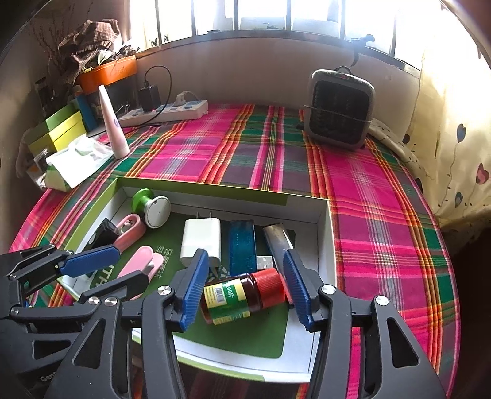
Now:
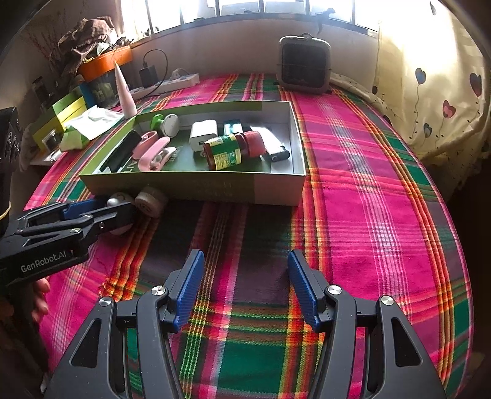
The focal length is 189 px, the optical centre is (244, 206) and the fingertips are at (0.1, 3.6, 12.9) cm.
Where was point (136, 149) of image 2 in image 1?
[114, 243]
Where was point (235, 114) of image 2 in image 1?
[248, 206]
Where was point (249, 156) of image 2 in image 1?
[261, 309]
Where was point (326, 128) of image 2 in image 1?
[363, 228]
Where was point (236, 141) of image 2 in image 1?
[245, 300]
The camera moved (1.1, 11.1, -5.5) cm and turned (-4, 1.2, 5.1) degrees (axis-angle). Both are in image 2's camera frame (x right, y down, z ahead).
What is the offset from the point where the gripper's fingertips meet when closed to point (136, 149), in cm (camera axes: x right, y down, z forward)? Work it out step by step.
Match in image 1: (114, 243)
Lens distortion: too large to triangulate
Estimated depth ≈ 20.5 cm
Right of the camera ≈ -13.7 cm
Down from the camera ≈ -7.2 cm
From the fingertips = (right, down, depth) − fingertips = (-13.7, -7.2, 20.5) − (0.1, 3.6, 12.9) = (-13.8, -10.8, 7.6) cm
Between the fingers? no
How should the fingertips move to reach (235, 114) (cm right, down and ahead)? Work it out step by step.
Match in image 1: (248, 206)
Lens distortion: too large to triangulate
Estimated depth ≈ 23.6 cm
Right of the camera ≈ -1.2 cm
Down from the camera ≈ -12.5 cm
From the fingertips = (right, down, depth) − fingertips = (-1.2, -12.5, 23.6) − (0.1, 3.6, 12.9) = (-1.3, -16.1, 10.7) cm
Between the fingers? no
